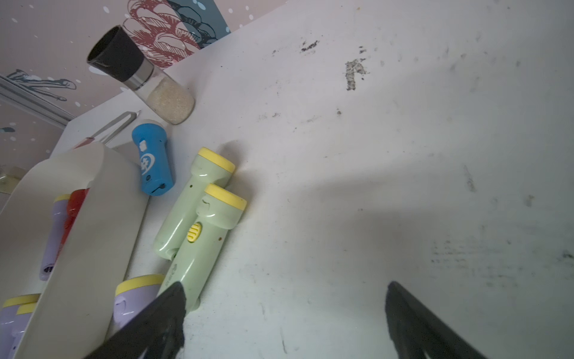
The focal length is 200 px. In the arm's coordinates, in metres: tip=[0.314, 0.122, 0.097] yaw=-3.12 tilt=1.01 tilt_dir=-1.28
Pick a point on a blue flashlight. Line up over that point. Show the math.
Blue flashlight: pixel (148, 135)
Spot straight below the gripper: (327, 293)
Error right in the image ≈ -0.251 m
Error up in the image ≈ 0.197 m
Image right, in the arm's axes = (cos(yaw), sin(yaw)) = (cos(-3.12), sin(-3.12)) = (-1.000, -0.022)
Image up, in the arm's axes = (-sin(yaw), cos(yaw)) = (0.022, -1.000)
Move = error right * image right + error up * image up = -0.251 * (-1.000, -0.022) + 0.197 * (0.022, -1.000) = (0.255, -0.191) m
New position = tip + move = (0.314, 0.122) + (0.255, -0.191) = (0.569, -0.069) m
Length of the move = sqrt(0.255^2 + (-0.191)^2) = 0.319 m
Lined up already (within 0.02 m)? 0.319 >= 0.02, so no
